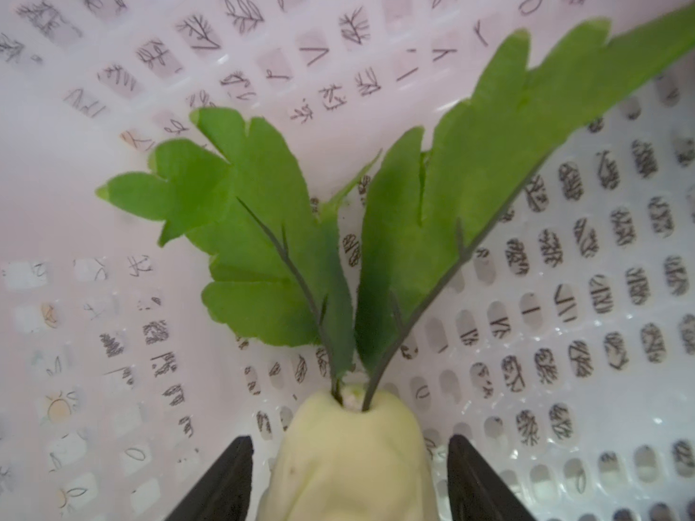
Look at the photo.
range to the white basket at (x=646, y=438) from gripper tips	8.8 cm
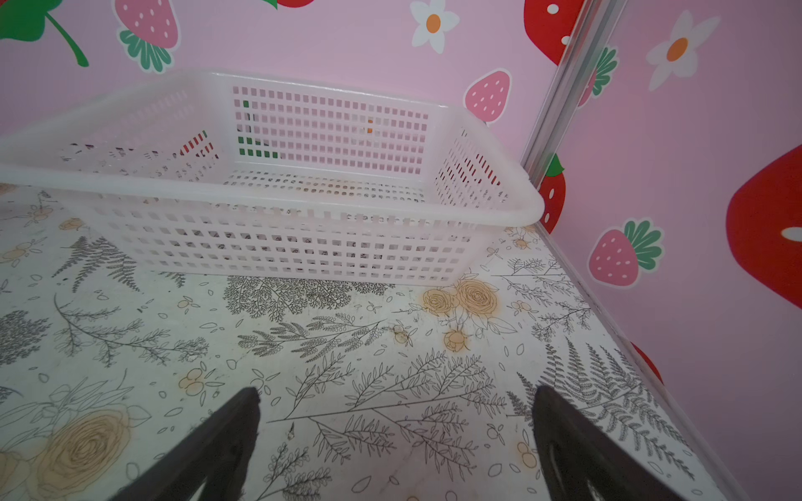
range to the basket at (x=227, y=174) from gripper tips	37.2 cm
